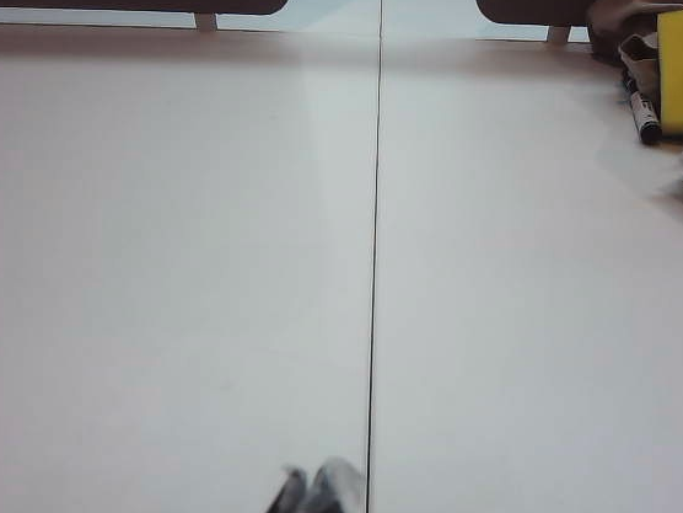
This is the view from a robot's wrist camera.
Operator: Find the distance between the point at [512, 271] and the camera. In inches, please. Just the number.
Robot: 12.5
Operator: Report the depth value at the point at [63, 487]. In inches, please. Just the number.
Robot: 8.5
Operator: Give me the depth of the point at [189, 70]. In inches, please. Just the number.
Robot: 22.0
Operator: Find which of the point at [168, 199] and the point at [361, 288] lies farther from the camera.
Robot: point at [168, 199]
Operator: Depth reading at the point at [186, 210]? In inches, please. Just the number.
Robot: 14.3
